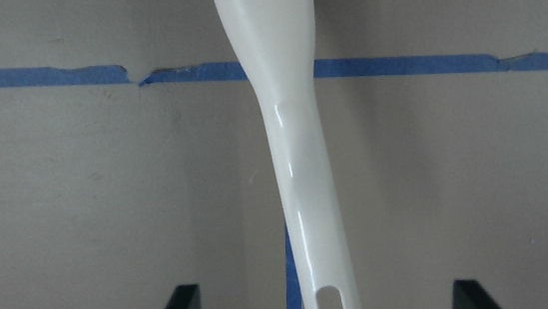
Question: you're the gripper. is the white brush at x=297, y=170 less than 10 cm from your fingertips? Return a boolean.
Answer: True

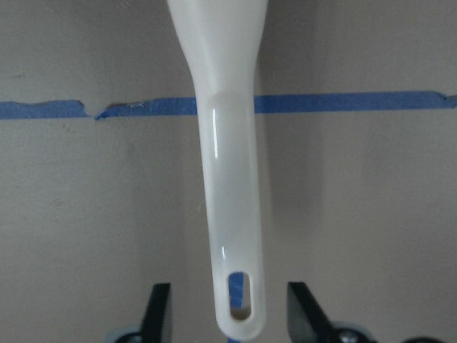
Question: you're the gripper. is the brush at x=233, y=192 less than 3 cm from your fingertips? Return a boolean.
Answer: False

